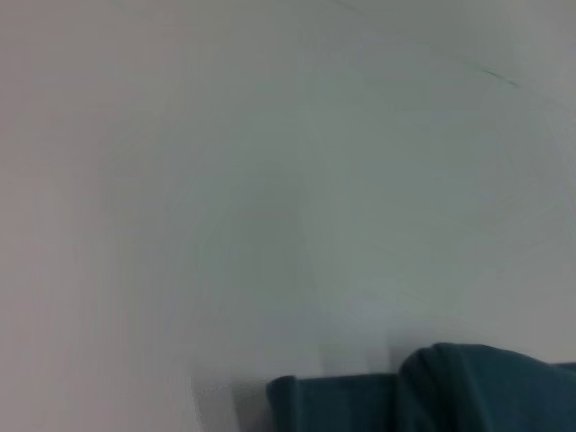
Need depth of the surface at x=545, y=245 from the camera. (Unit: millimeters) 399 mm, roughly.
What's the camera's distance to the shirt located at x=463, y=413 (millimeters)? Approximately 238 mm.
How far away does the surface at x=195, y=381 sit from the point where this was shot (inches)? Its depth is about 8.2 in.
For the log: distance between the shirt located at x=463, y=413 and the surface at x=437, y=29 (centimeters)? Best guess: 35.1 cm.
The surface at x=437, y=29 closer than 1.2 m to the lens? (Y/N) Y
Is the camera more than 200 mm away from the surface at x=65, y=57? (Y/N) Y
